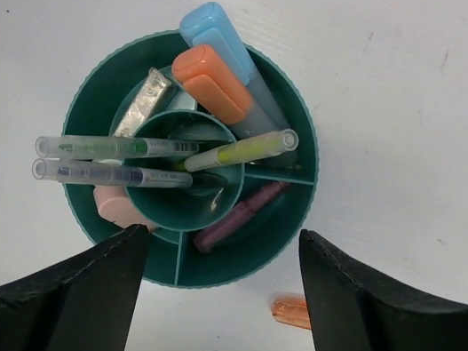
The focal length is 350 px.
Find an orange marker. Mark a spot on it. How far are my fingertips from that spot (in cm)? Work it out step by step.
Where the fingertips would meet: at (221, 236), depth ≈ 14.9 cm
Orange marker: at (209, 83), depth ≈ 16.3 cm
Forward = object depth - fingertip depth = 16.3 - 14.9 = 1.4 cm
Right of the fingertips ≈ -0.6 cm
Down from the fingertips ≈ -7.0 cm
Straight-line distance = sqrt(forward^2 + right^2 + down^2) = sqrt(1.4^2 + (-0.6)^2 + (-7.0)^2) = 7.2 cm
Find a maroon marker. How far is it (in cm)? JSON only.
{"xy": [240, 213], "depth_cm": 25.1}
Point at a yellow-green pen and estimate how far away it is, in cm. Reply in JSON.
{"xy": [244, 149], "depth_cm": 15.1}
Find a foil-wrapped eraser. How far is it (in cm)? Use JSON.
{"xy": [146, 100], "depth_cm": 22.9}
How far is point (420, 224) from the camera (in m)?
0.304
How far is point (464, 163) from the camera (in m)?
0.294
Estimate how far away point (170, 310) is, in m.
0.318
